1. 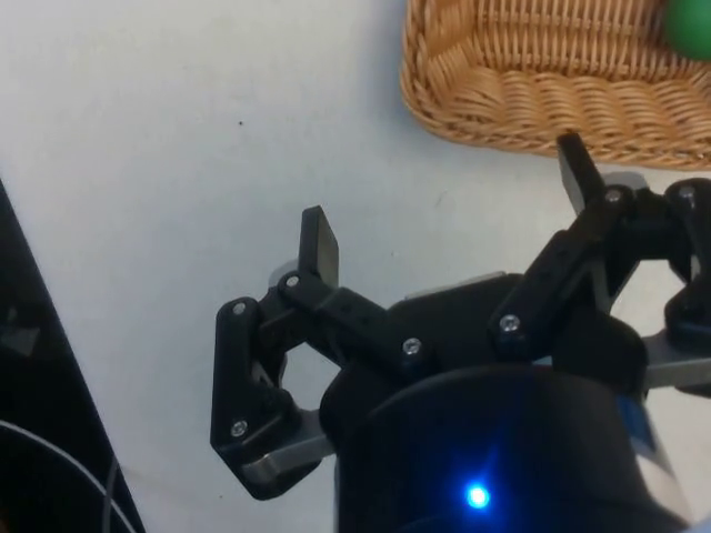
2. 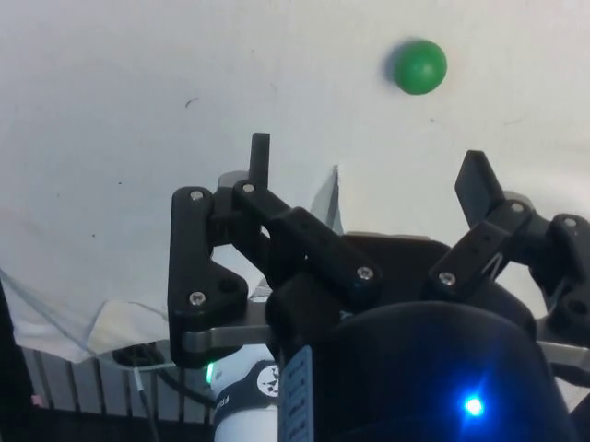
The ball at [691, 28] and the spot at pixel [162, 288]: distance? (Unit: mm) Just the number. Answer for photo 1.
377
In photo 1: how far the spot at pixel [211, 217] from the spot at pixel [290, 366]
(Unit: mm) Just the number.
138
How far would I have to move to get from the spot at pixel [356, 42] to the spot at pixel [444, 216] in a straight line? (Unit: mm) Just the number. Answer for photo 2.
217
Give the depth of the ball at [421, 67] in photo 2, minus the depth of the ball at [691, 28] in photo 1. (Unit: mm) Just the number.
124
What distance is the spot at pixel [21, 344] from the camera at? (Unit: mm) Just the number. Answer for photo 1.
579
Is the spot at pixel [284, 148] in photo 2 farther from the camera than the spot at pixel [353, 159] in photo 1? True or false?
True
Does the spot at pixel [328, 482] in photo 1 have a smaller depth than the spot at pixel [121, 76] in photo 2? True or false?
False
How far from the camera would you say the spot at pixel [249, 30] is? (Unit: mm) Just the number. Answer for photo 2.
473
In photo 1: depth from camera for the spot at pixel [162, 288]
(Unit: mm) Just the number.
506
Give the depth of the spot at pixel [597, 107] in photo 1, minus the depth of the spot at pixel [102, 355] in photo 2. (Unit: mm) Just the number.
-418
